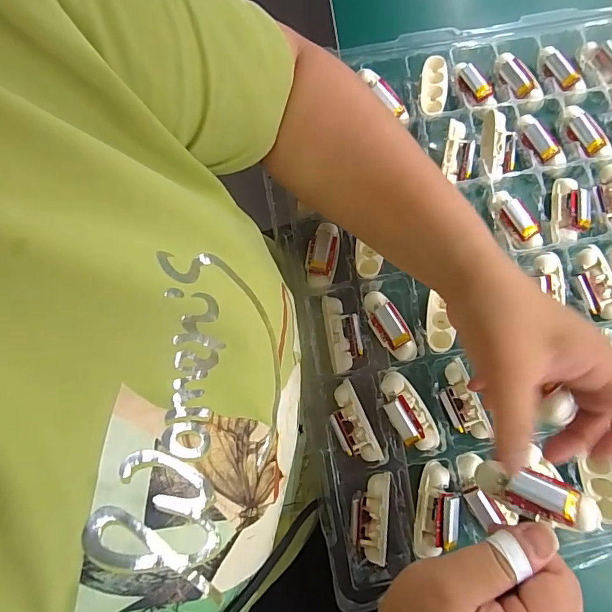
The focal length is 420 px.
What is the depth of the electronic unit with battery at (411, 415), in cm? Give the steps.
Edges: (384, 373), (431, 451)
Physical size ~ 7.1 cm
Apparent size = sqrt((431 - 384)**2 + (451 - 373)**2) = 91 px
Depth = focal length * physical size / apparent size = 420 * 7.1 / 91 = 32.8 cm
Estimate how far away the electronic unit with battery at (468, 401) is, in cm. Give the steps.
Edges: (452, 359), (487, 439)
Physical size ~ 6.8 cm
Apparent size = sqrt((487 - 452)**2 + (439 - 359)**2) = 87 px
Depth = focal length * physical size / apparent size = 420 * 6.8 / 87 = 32.8 cm
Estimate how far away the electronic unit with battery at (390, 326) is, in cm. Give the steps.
Edges: (367, 292), (410, 361)
Physical size ~ 6.6 cm
Apparent size = sqrt((410 - 367)**2 + (361 - 292)**2) = 81 px
Depth = focal length * physical size / apparent size = 420 * 6.6 / 81 = 34.2 cm
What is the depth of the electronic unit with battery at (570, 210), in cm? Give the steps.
Edges: (570, 178), (569, 241)
Physical size ~ 5.5 cm
Apparent size = sqrt((570 - 569)**2 + (241 - 178)**2) = 63 px
Depth = focal length * physical size / apparent size = 420 * 5.5 / 63 = 36.7 cm
